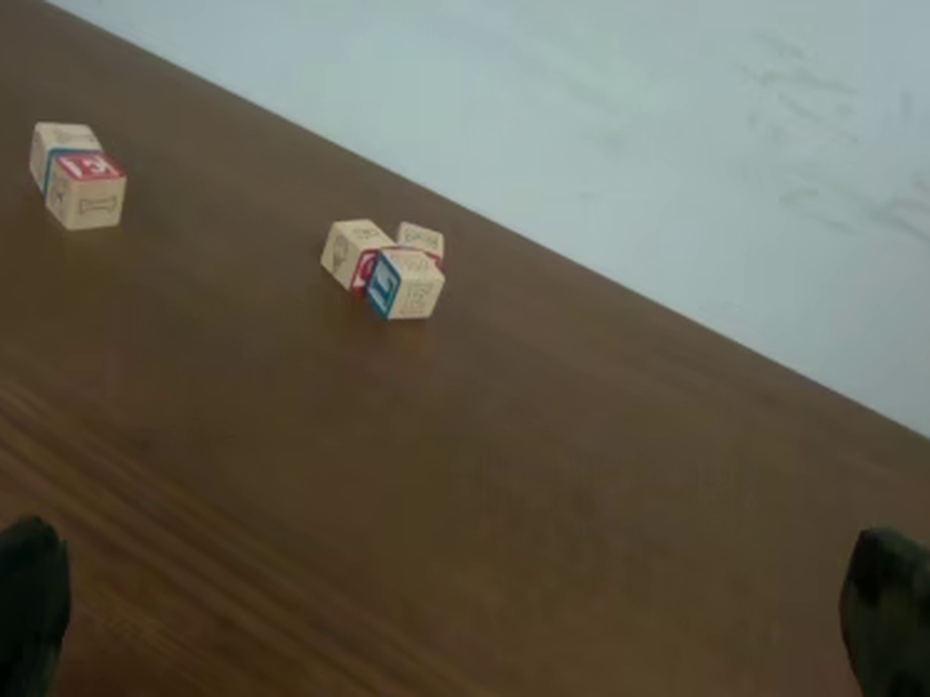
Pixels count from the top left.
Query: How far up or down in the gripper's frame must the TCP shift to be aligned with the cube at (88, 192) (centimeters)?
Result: down 7.0
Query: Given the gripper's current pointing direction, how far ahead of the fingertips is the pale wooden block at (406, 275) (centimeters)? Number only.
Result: 34.4
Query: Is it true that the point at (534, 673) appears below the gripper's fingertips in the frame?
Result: yep
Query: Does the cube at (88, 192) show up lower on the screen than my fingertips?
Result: nope
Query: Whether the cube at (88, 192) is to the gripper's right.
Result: nope
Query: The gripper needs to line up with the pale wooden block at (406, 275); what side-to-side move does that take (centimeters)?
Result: left 2.9
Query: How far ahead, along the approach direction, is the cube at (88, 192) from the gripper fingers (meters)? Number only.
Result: 0.334
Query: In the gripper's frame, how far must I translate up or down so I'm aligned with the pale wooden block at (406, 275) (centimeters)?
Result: down 12.2
